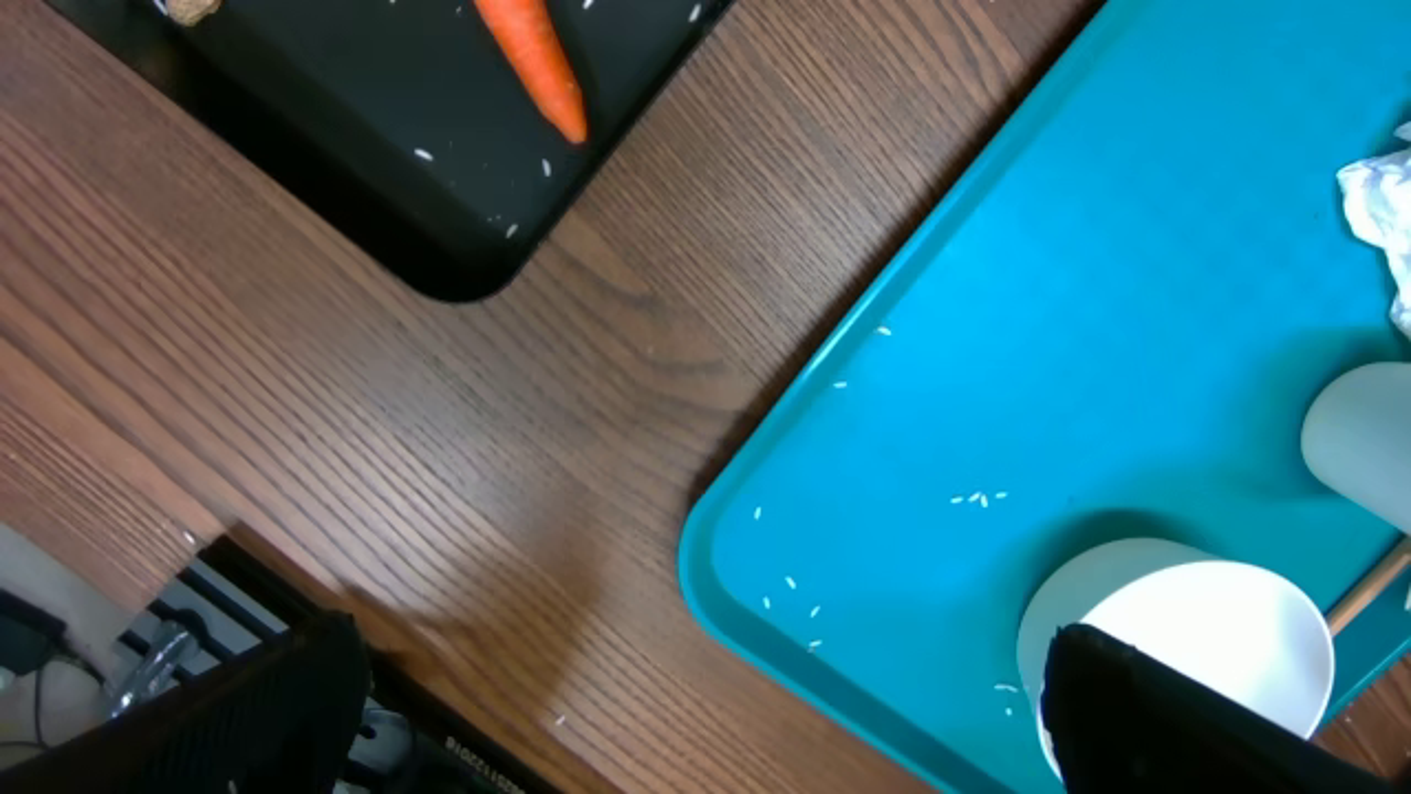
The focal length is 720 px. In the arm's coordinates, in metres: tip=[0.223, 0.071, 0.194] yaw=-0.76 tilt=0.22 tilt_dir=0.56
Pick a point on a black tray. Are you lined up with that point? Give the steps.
Black tray: pixel (336, 84)
Where the gripper would land: (678, 361)
Error right in the picture ≈ -0.125 m
Error up in the picture ≈ 0.104 m
Picture right, in the arm's axes = (cos(yaw), sin(yaw)) = (cos(-0.76), sin(-0.76)) = (0.725, -0.689)
Picture up, in the arm's axes = (-sin(yaw), cos(yaw)) = (0.689, 0.725)
Move = error right × picture right + error up × picture up = -0.125 × (0.725, -0.689) + 0.104 × (0.689, 0.725) = (-0.019, 0.162) m
Goal = tip + move = (0.223, 0.071) + (-0.019, 0.162) = (0.204, 0.233) m
Length of the move = √((-0.019)² + 0.162²) = 0.163 m
Lined up (within 0.02 m)? 0.163 ≥ 0.02, so no
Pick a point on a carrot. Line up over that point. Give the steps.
Carrot: pixel (541, 76)
Where the gripper would land: (678, 361)
Error right in the picture ≈ -0.046 m
Error up in the picture ≈ 0.104 m
Picture right, in the arm's axes = (cos(yaw), sin(yaw)) = (cos(-0.76), sin(-0.76)) = (0.725, -0.689)
Picture up, in the arm's axes = (-sin(yaw), cos(yaw)) = (0.689, 0.725)
Move = error right × picture right + error up × picture up = -0.046 × (0.725, -0.689) + 0.104 × (0.689, 0.725) = (0.038, 0.107) m
Goal = tip + move = (0.223, 0.071) + (0.038, 0.107) = (0.261, 0.178) m
Length of the move = √(0.038² + 0.107²) = 0.114 m
Lined up already (within 0.02 m)? 0.114 ≥ 0.02, so no
